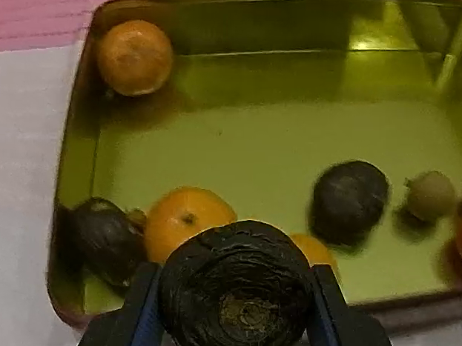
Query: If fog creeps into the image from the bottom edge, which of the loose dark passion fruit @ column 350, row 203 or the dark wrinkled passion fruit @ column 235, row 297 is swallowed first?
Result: the dark wrinkled passion fruit
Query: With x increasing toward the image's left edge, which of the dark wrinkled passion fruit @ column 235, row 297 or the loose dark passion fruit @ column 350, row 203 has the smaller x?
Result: the loose dark passion fruit
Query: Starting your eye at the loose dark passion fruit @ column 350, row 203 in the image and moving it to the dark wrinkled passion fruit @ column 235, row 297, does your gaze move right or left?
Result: left
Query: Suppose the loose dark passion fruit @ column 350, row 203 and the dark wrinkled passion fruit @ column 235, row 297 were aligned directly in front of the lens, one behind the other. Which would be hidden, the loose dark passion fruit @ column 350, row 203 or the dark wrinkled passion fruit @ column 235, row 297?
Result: the loose dark passion fruit
